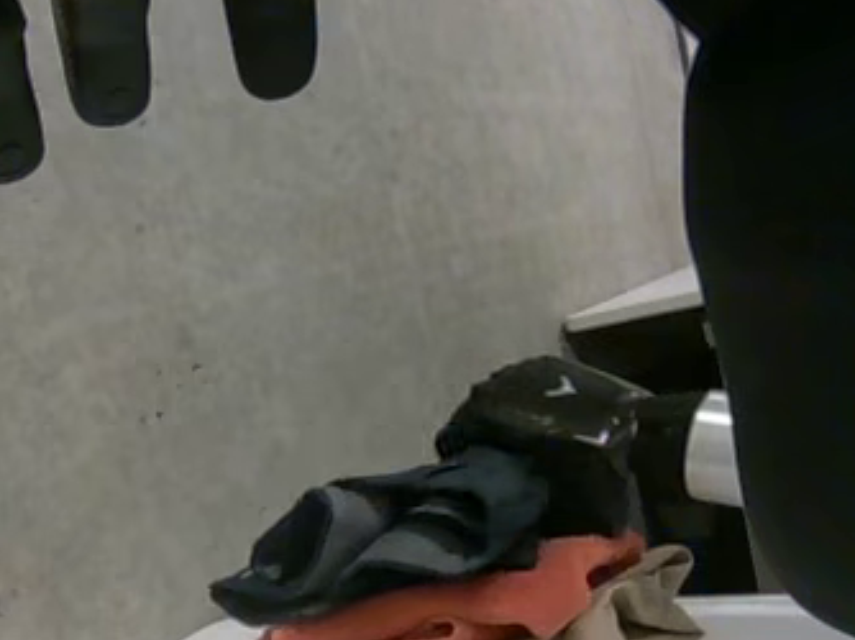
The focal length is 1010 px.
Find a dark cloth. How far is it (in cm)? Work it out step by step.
Pixel: (456, 518)
Edge pixels: (364, 479), (389, 589)
Span in pixels = sqrt((389 - 364)**2 + (589 - 479)**2) = 113 px
Actual span ~ 6.8 cm
Distance from the camera = focal length * actual span / span in pixels = 1010 * 6.8 / 113 = 60.8 cm
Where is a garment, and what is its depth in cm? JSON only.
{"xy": [633, 631], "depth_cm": 63.4}
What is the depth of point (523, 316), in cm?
160.7
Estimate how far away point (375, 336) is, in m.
1.264
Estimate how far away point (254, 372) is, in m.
1.076
